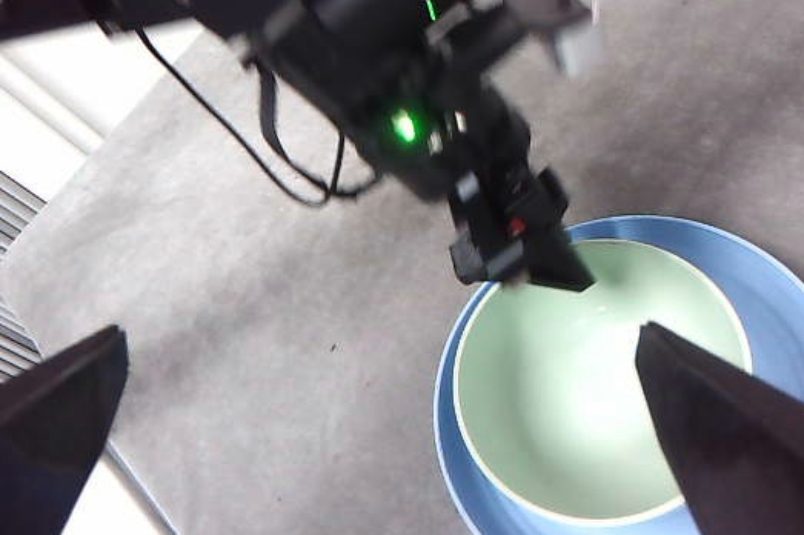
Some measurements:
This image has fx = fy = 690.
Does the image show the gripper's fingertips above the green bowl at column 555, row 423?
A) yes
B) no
A) yes
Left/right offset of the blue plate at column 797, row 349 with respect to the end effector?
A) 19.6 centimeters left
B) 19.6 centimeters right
B) 19.6 centimeters right
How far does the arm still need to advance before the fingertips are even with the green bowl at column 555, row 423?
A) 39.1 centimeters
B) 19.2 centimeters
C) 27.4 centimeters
B) 19.2 centimeters
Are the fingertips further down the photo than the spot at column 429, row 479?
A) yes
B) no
B) no
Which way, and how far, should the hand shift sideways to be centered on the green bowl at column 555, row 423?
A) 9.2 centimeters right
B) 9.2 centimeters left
A) 9.2 centimeters right
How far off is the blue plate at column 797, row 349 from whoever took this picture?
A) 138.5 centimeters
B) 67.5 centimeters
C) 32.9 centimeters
C) 32.9 centimeters
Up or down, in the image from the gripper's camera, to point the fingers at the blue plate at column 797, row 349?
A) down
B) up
A) down
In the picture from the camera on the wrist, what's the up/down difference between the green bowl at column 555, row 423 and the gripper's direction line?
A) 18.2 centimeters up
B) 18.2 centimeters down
B) 18.2 centimeters down
